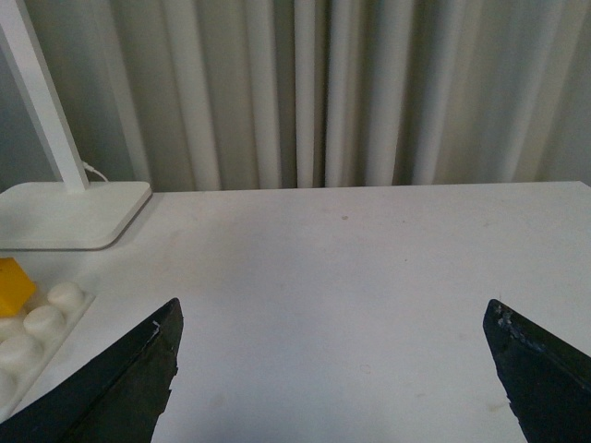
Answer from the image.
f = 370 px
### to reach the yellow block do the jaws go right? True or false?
false

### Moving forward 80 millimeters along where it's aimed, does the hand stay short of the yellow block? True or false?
true

